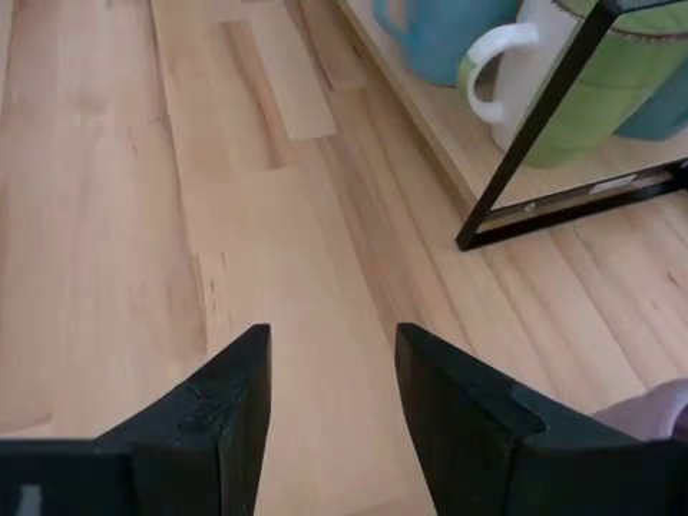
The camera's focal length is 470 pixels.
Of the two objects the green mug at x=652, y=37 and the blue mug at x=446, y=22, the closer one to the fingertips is the green mug.
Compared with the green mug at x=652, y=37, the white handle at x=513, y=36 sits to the left in the photo.
